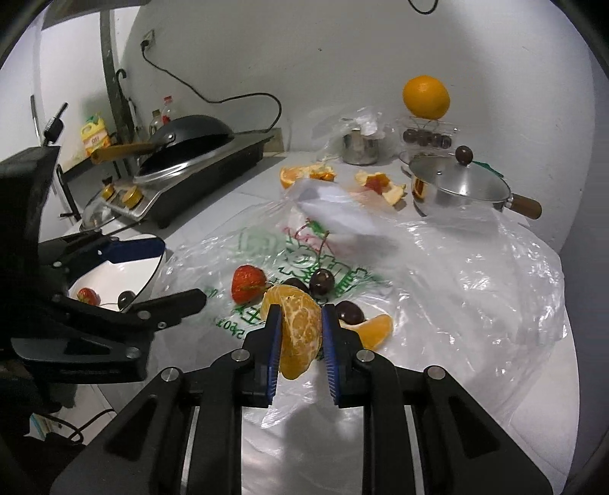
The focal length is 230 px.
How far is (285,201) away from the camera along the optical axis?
0.728ft

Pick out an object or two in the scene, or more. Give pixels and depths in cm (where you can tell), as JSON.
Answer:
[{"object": "bag", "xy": [457, 274]}, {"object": "strawberry", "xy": [247, 284], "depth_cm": 22.0}, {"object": "bowl", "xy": [126, 267]}]

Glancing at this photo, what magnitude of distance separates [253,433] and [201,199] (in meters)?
0.449

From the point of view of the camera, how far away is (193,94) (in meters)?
0.652

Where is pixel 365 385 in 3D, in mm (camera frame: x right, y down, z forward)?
(22, 46, 67)

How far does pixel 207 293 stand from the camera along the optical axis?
0.814 feet

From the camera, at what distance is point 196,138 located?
1.630 ft

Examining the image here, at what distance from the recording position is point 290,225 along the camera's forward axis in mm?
239

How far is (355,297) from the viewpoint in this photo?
0.222m

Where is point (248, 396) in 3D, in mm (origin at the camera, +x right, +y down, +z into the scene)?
(-17, 48, 65)

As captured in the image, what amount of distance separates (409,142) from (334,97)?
24.9 cm

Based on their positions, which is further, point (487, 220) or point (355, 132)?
point (355, 132)

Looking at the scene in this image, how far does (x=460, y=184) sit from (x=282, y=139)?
0.544m

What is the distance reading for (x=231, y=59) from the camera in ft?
1.744

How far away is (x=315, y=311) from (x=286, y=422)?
9.8cm

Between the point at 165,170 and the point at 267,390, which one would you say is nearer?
the point at 267,390

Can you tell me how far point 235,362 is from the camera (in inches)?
2.93

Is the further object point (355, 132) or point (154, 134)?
point (154, 134)
